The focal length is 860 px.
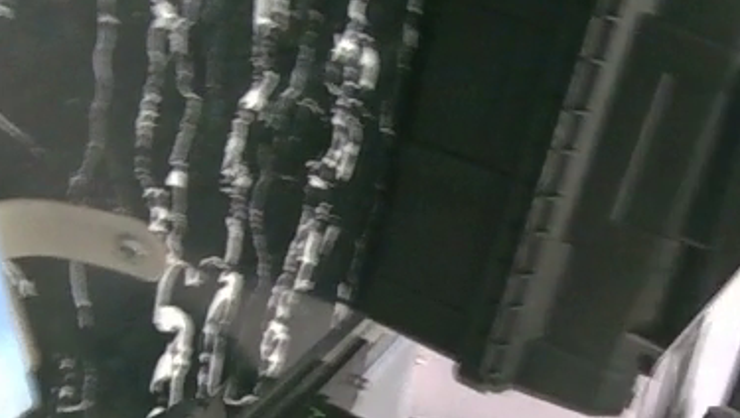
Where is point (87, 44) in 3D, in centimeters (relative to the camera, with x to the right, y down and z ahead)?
(-8.7, -5.0, 28.5)

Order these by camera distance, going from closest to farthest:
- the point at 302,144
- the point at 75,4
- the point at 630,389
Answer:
the point at 75,4 < the point at 302,144 < the point at 630,389

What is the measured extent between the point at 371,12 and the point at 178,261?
0.586ft

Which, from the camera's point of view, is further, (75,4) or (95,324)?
(95,324)

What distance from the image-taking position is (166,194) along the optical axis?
353 millimetres

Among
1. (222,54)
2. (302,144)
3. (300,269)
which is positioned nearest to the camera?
(222,54)

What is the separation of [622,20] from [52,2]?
1.033 ft

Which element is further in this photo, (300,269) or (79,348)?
(300,269)

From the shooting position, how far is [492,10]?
0.519m

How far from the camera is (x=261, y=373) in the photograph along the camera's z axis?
20.07 inches

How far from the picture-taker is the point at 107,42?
29.3 cm

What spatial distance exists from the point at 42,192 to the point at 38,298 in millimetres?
40

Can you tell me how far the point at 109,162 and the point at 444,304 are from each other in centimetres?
31.8

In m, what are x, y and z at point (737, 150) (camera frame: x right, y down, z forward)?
(0.087, -0.014, 0.197)

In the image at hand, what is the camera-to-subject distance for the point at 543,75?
19.79 inches

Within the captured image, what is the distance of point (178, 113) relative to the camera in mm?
343

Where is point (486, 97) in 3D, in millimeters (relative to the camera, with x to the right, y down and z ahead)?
(73, -68, 535)

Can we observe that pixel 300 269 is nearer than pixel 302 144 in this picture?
No

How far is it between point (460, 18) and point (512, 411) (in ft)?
1.552

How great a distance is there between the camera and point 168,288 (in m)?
0.381

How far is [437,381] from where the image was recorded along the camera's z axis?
88.6 centimetres

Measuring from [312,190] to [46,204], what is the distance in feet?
0.741

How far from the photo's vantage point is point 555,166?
0.510m
